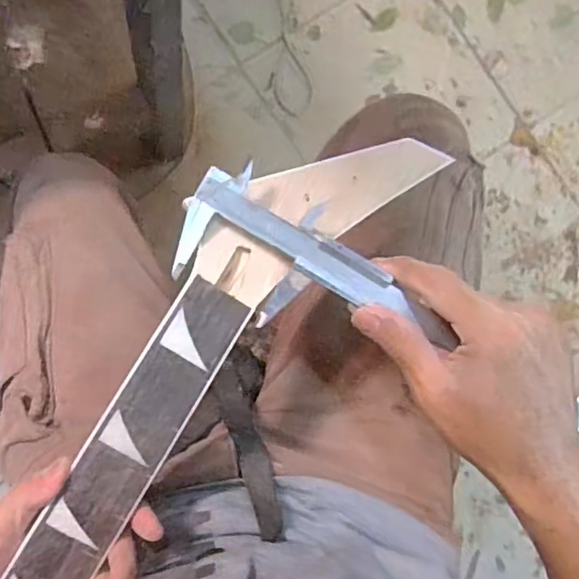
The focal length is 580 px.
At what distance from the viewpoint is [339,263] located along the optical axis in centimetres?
34.7

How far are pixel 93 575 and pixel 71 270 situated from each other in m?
0.267

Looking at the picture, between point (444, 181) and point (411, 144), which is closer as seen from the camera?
point (411, 144)

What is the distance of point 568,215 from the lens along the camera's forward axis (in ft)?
3.870

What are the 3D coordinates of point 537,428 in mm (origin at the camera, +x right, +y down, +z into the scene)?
(125, 73, 315)

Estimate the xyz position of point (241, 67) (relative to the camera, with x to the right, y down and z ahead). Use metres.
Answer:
(-0.098, -0.405, 1.100)

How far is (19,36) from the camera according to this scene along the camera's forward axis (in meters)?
0.437

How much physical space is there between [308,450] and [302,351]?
0.271 feet

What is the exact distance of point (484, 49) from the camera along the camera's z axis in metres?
1.182

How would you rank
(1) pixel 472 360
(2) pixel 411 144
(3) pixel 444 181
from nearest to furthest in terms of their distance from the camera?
(1) pixel 472 360
(2) pixel 411 144
(3) pixel 444 181

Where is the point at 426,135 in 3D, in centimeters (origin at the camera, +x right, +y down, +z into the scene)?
(10.7, -12.3, 50.2)

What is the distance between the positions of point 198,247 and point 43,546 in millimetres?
201

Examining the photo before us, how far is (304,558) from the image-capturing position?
0.358 meters

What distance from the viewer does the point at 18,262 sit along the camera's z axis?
1.666ft

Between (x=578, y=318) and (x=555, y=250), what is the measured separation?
0.132m

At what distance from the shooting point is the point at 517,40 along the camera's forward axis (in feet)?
3.899

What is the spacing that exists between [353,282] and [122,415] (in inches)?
6.15

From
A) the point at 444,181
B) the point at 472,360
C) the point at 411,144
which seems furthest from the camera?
the point at 444,181

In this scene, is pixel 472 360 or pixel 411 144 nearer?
pixel 472 360

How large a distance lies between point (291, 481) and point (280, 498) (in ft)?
0.047

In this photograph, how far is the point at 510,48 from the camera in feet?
3.888

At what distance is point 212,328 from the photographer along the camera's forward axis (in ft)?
1.111
